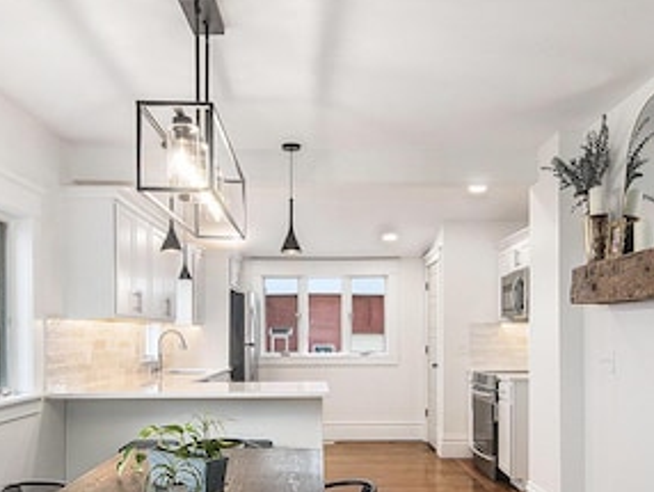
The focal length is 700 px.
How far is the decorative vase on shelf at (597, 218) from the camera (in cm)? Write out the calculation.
Edges: (597, 185), (597, 259)
Actual span ≈ 37.1 cm
Apparent span = 259 − 185 = 74 px
Distance = focal length × actual span / apparent span = 700 × 37.1 / 74 = 350.9 cm
